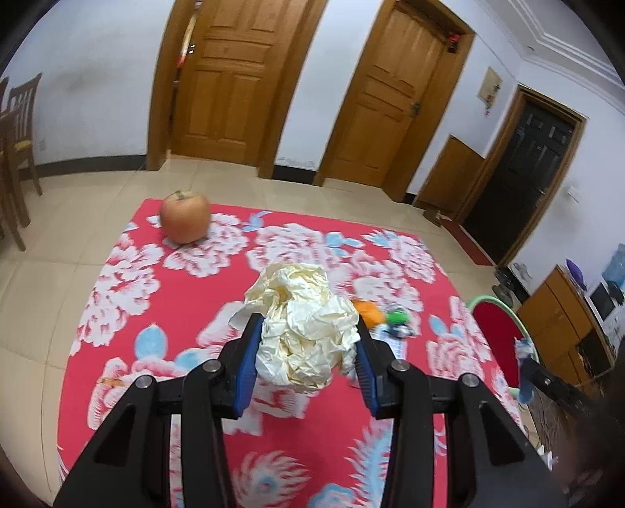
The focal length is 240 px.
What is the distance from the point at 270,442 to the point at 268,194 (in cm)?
156.1

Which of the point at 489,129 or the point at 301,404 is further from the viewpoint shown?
the point at 489,129

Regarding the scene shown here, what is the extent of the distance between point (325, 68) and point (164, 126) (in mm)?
1218

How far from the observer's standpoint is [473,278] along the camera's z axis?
5.373 feet

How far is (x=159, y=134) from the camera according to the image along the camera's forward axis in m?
1.293

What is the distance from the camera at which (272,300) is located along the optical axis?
0.362 feet

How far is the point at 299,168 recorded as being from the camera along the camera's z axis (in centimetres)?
177.8

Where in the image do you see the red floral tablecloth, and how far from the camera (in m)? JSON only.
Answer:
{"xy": [156, 297], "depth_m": 0.211}

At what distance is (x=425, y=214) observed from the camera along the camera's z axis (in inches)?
88.33

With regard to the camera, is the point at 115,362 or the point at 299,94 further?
the point at 299,94

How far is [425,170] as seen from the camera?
208.7 cm

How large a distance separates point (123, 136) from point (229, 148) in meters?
0.887

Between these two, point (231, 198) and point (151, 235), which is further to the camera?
point (231, 198)

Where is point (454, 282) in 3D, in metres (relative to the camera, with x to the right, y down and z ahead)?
(1.038, 0.168, 1.490)

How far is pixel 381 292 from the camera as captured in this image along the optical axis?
12.67 inches

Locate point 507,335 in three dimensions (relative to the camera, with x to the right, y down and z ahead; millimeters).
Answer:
(480, 187, 414)

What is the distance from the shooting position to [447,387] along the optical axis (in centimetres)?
6.3

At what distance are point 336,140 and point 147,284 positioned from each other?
70.54 inches
